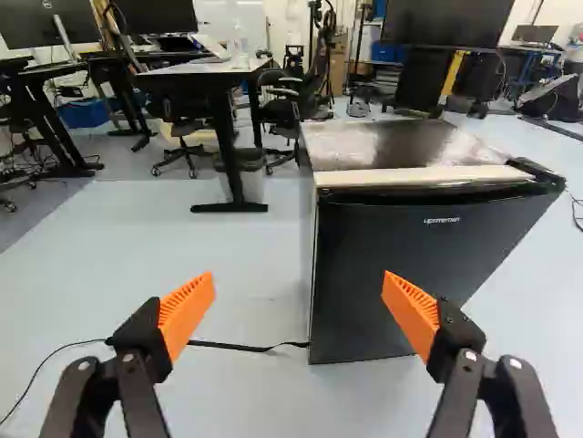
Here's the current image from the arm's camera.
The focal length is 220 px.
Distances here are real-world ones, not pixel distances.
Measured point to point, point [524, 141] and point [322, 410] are 397.4 cm apart.
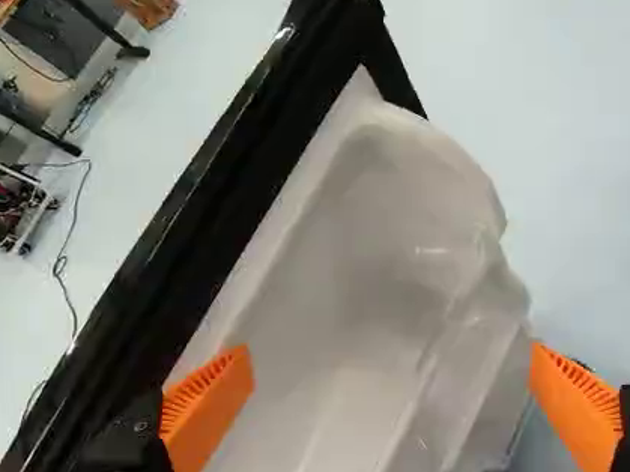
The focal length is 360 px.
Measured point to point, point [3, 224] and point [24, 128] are 77.2 cm apart.
